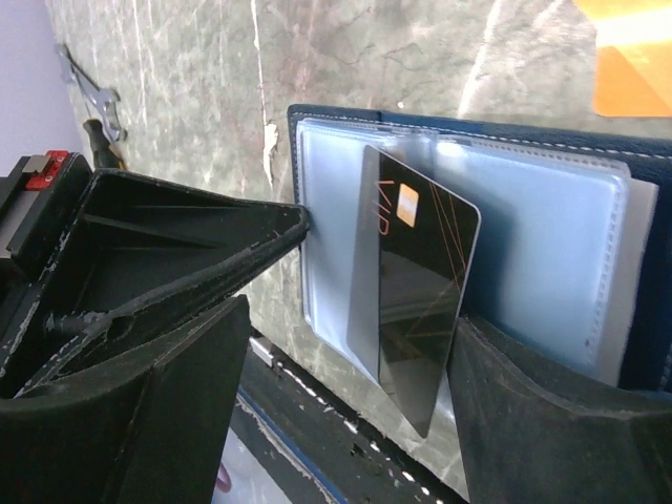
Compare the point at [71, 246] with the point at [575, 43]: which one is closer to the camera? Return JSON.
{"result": "point at [575, 43]"}
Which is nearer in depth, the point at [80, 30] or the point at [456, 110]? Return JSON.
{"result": "point at [456, 110]"}
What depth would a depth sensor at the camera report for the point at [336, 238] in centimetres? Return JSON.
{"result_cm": 17.8}
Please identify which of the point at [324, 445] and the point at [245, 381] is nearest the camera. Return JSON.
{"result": "point at [324, 445]"}
